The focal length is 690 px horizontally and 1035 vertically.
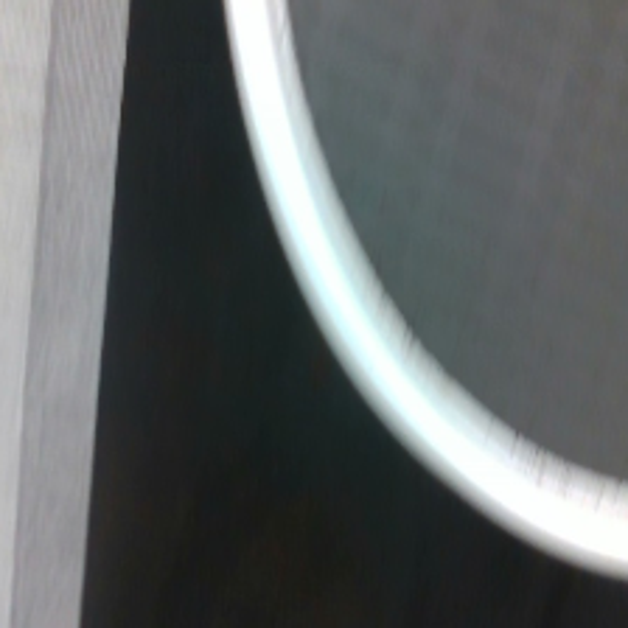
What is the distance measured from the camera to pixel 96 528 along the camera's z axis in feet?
1.339

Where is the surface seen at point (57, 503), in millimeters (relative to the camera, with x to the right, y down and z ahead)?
(-156, 74, 407)

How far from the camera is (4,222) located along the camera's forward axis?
1.285 feet

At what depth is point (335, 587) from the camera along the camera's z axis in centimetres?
41.4

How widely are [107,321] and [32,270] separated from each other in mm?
46

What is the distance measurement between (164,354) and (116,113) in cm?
9.4

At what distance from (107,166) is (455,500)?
0.784 feet

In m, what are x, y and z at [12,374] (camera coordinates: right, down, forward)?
(-0.179, 0.023, 0.399)

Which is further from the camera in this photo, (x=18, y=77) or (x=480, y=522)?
(x=480, y=522)

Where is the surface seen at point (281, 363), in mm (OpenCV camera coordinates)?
(-25, 19, 401)

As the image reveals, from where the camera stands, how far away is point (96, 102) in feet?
1.271

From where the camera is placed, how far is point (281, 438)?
405 mm

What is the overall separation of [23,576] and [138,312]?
126 mm

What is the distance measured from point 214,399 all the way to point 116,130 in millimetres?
116

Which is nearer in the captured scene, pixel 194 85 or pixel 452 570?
pixel 194 85

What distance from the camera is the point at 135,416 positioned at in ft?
1.321

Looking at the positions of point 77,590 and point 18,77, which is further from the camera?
point 77,590

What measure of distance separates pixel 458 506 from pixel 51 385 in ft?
0.794

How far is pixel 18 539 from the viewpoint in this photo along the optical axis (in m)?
0.408

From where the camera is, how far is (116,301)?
0.396m

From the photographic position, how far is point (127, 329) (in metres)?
0.398
